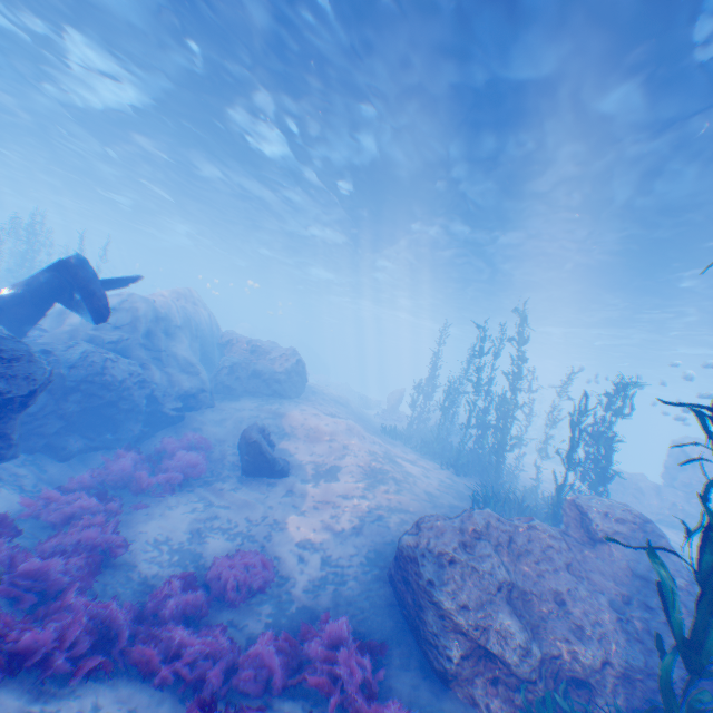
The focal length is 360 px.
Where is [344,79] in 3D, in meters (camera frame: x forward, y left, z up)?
(12.15, 0.40, 9.43)

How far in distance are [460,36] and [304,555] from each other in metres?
14.4

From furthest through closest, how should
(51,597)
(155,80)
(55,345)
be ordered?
(155,80), (55,345), (51,597)

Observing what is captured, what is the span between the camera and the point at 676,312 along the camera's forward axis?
78.0 feet

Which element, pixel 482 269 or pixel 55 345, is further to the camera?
pixel 482 269

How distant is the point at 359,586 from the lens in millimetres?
8359

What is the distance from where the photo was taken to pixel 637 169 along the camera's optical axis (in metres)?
12.6

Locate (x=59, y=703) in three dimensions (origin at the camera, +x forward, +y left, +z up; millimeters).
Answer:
(4641, 3865, -4517)

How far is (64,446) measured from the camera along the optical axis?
11180 mm

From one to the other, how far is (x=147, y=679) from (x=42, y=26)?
69.4 ft

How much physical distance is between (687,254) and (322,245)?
76.1 feet

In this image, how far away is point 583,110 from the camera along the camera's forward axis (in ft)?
35.6

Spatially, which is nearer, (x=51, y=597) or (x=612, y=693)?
(x=612, y=693)

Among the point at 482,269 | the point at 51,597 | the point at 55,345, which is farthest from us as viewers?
the point at 482,269

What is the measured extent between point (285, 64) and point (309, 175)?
6.97 meters

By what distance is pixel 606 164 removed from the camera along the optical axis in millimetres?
12695

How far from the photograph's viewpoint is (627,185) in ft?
44.1

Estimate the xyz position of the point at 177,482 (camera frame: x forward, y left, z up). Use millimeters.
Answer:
(11336, 5686, -4021)

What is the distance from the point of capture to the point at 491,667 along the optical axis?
613 cm

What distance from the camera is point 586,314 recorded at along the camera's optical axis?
95.6 feet

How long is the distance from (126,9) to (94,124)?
11.1m

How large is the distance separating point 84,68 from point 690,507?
3398 cm
